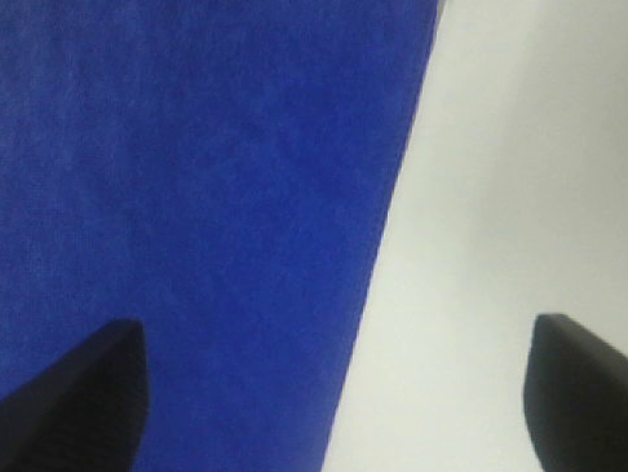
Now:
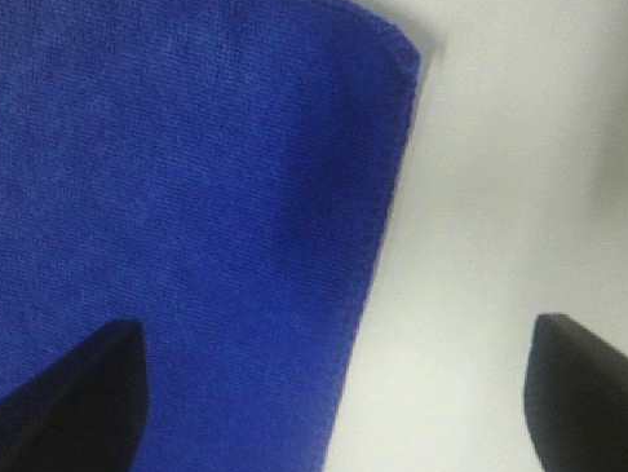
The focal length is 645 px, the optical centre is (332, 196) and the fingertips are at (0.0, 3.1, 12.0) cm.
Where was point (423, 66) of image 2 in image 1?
[441, 0]
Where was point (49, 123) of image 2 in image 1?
[206, 48]
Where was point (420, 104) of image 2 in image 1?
[438, 29]
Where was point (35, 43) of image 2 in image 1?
out of view
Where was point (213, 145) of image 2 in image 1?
[308, 59]
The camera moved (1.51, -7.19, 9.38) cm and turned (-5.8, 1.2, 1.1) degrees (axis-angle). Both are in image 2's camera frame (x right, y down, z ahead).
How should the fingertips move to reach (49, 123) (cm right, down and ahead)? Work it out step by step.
Same point in image 1: (206, 48)
Lens distortion: small
Without the rotation = (206, 48) rotated by (5.8, -1.2, -1.1) degrees = (184, -21)
Parallax in y = -21 - 123 = -144 px
Pixels from centre = -21 - 196 = -217 px
Depth = (focal length * move down - pixels from centre * move ahead) / parallax = (645 * (-7.19) - (-217) * 9.38) / (-144) = (-4637.55 - (-2035.46)) / (-144) = -2602.09 / (-144) = 18.1 cm
Right of the camera = (x - centre x) * depth / focal length = (49 - 332) * 18.1 / 645 = -7.9 cm
Down from the camera = (y - centre y) * depth / focal length = (123 - 196) * 18.1 / 645 = -2.0 cm
From the fingertips = (right, down, depth) - fingertips = (-7.9, -2.0, 18.1) - (0.0, 3.1, 12.0) = (-7.9, -5.1, 6.1) cm
Would the fingertips close on that exact spot? no
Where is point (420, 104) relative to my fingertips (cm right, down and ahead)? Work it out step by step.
Same point in image 1: (438, 29)
Lens distortion: small
Without the rotation = (438, 29) rotated by (5.8, -1.2, -1.1) degrees = (423, -44)
Parallax in y = -44 - 104 = -148 px
Pixels from centre = -44 - 196 = -240 px
Depth = (focal length * move down - pixels from centre * move ahead) / parallax = (645 * (-7.19) - (-240) * 9.38) / (-148) = (-4637.55 - (-2251.2)) / (-148) = -2386.35 / (-148) = 16.1 cm
Right of the camera = (x - centre x) * depth / focal length = (420 - 332) * 16.1 / 645 = 2.2 cm
Down from the camera = (y - centre y) * depth / focal length = (104 - 196) * 16.1 / 645 = -2.3 cm
From the fingertips = (right, down, depth) - fingertips = (2.2, -2.3, 16.1) - (0.0, 3.1, 12.0) = (2.2, -5.4, 4.1) cm
Would the fingertips close on that exact spot? no
